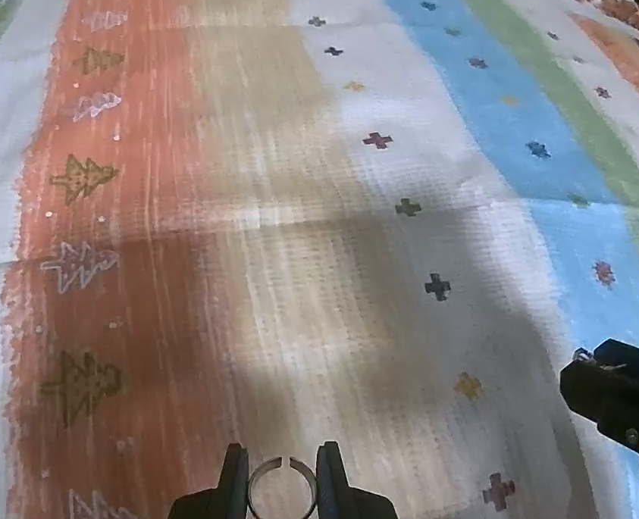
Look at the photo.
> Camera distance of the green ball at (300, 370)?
There isn't a green ball in this view.
> Compare the depth of the striped cloth at (196, 187) and point (199, 11). Which is farther?
For the striped cloth at (196, 187) versus point (199, 11), the deeper object is point (199, 11).
